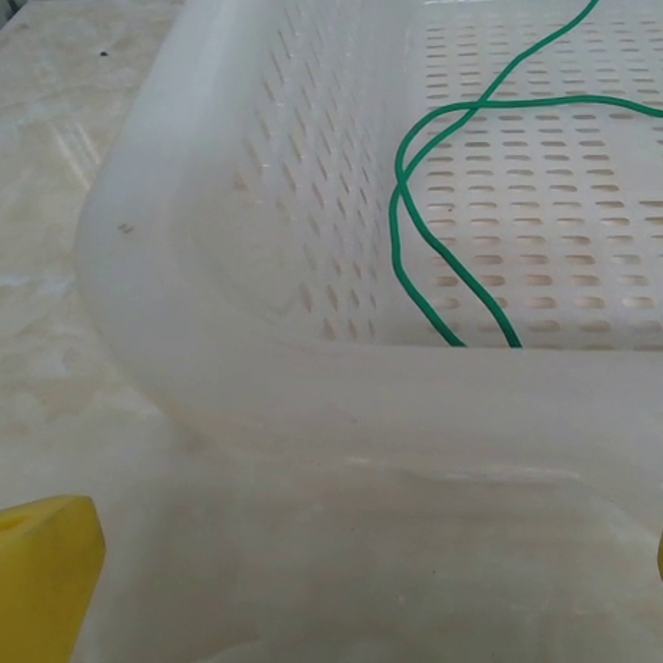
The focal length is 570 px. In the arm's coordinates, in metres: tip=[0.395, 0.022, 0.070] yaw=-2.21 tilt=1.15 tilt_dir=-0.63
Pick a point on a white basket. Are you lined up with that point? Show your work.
White basket: pixel (632, 238)
Going straight down, the gripper lands at: (384, 612)
Gap right in the picture ≈ 0.090 m
Gap up in the picture ≈ 0.119 m
Picture right, in the arm's axes = (cos(yaw), sin(yaw)) = (cos(-2.21), sin(-2.21)) = (-0.597, -0.803)
Picture up, in the arm's axes = (-sin(yaw), cos(yaw)) = (0.803, -0.597)
Move = gap right * picture right + gap up * picture up = 0.090 * (-0.597, -0.803) + 0.119 * (0.803, -0.597) = (0.042, -0.143) m
Goal = tip + move = (0.395, 0.022) + (0.042, -0.143) = (0.437, -0.121) m
Distance to move = sqrt(0.042^2 + (-0.143)^2) = 0.149 m
Lined up (within 0.02 m)? 0.149 >= 0.02, so no
